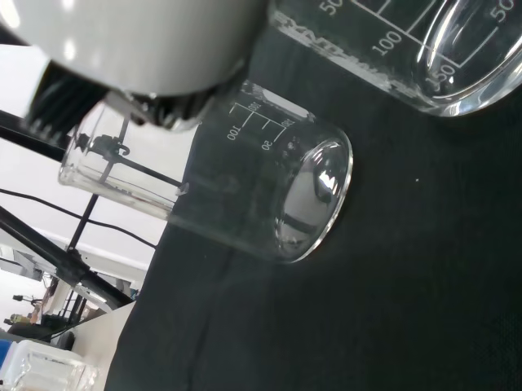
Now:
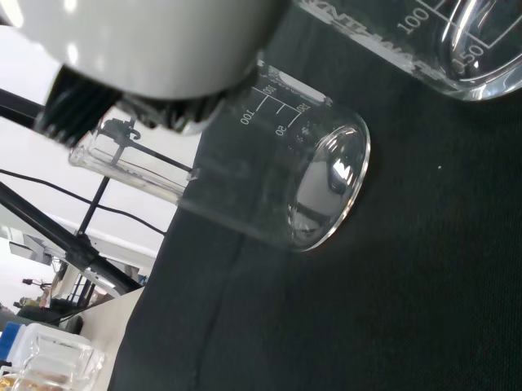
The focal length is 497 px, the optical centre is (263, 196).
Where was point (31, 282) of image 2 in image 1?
[22, 298]
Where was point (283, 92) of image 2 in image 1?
[268, 109]
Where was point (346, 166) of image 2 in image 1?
[331, 177]
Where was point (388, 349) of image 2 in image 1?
[372, 357]
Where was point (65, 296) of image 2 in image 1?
[57, 312]
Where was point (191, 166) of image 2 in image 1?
[180, 180]
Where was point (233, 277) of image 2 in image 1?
[223, 290]
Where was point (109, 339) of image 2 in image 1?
[101, 354]
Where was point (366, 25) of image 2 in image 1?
[343, 48]
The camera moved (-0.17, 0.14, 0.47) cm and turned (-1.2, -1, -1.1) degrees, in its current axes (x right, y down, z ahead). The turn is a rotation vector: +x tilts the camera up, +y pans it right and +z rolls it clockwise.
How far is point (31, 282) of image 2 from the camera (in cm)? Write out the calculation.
Match in image 1: (22, 298)
Lens distortion: small
With the camera's turn undone = (22, 298) rotated by (1.2, 1, 1.1) degrees = (32, 282)
Disparity in x = 32 - 31 = 1 px, too small to triangulate
Estimated depth ≈ 384.0 cm
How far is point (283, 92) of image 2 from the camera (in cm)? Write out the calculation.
Match in image 1: (268, 109)
Lens distortion: small
With the camera's turn undone = (268, 109) rotated by (1.2, 1, 1.1) degrees = (278, 98)
Disparity in y = 98 - 92 = 6 px, too small to triangulate
Estimated depth ≈ 20.8 cm
